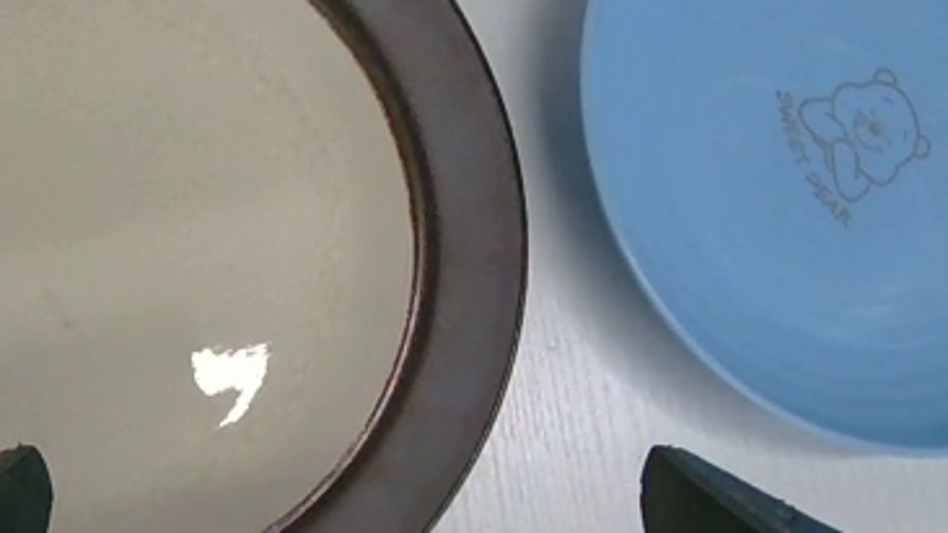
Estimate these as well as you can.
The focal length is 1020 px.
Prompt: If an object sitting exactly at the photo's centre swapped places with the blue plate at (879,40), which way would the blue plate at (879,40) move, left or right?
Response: left

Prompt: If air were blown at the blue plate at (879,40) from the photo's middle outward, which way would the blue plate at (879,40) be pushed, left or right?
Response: right

